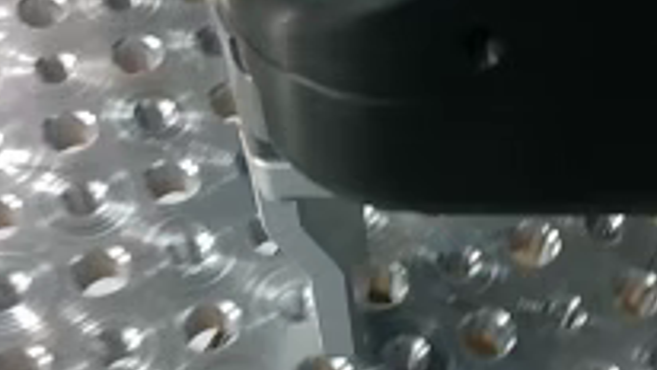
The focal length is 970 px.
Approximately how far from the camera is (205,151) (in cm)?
17.7

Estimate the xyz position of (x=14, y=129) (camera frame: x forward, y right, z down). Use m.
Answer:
(0.178, -0.053, -0.009)

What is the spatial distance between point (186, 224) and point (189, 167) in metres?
0.01

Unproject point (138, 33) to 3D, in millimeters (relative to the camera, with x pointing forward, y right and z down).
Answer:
(191, -35, -28)

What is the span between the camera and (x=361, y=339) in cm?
15.5

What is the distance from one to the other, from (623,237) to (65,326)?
0.311 ft

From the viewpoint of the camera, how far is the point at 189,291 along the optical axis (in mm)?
161

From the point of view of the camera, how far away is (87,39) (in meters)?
0.19

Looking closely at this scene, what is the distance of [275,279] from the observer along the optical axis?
0.16 metres

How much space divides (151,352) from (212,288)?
0.01 m

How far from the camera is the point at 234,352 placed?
155 millimetres

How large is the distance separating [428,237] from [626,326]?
0.04 metres

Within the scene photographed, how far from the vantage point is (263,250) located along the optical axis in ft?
0.54

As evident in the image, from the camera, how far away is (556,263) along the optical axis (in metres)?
0.17

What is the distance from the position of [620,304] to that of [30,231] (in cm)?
9.9

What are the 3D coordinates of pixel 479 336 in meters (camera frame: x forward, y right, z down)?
(0.157, 0.025, 0.025)

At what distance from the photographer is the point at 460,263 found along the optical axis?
165 millimetres

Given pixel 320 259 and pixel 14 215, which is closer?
pixel 320 259
